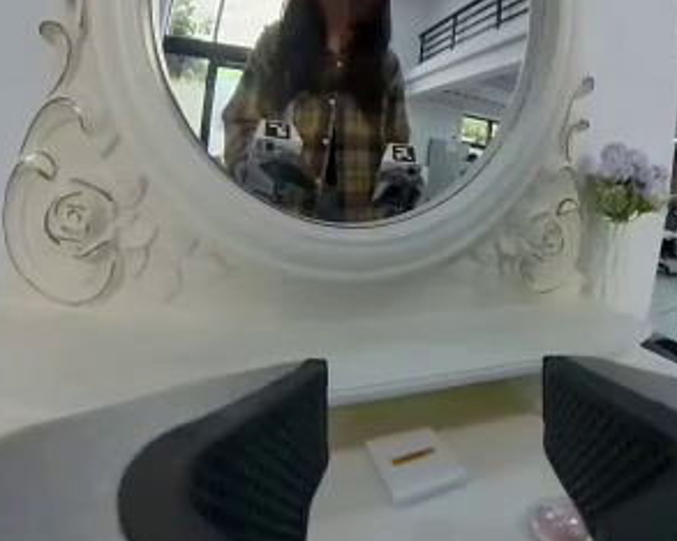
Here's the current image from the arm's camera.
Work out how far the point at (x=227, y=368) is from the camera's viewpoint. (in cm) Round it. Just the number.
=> 28
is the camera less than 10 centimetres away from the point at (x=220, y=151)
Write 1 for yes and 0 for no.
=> 0
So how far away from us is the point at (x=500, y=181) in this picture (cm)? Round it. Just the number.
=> 35
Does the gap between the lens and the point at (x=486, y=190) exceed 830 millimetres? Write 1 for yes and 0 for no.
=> 0
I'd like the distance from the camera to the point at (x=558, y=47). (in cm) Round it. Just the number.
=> 32
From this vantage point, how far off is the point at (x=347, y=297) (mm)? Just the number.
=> 373
